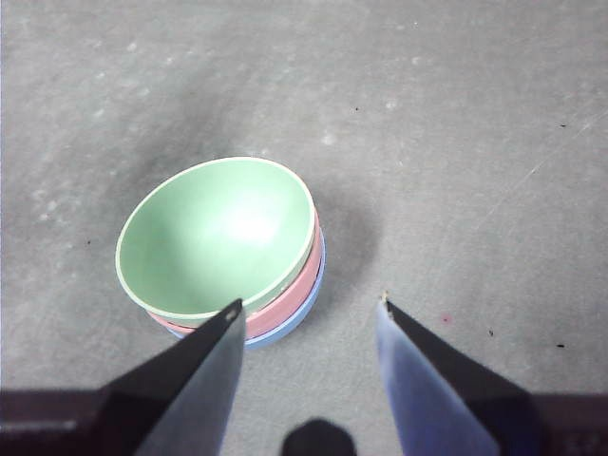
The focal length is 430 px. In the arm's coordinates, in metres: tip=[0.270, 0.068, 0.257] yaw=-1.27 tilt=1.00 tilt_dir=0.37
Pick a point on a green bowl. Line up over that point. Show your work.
Green bowl: pixel (222, 233)
Going straight down, the gripper lands at: (340, 445)
Offset right in the picture ≈ -0.101 m
Offset up in the picture ≈ 0.166 m
Picture right, in the arm's axes = (cos(yaw), sin(yaw)) = (cos(-1.27), sin(-1.27)) = (0.296, -0.955)
Picture up, in the arm's axes = (-sin(yaw), cos(yaw)) = (0.955, 0.296)
Move = offset right * picture right + offset up * picture up = -0.101 * (0.296, -0.955) + 0.166 * (0.955, 0.296) = (0.129, 0.146) m
Target = tip + move = (0.270, 0.068) + (0.129, 0.146) = (0.399, 0.214) m
Distance to move = sqrt(0.129^2 + 0.146^2) = 0.195 m
Lined up to begin with (within 0.02 m)? 0.195 >= 0.02, so no
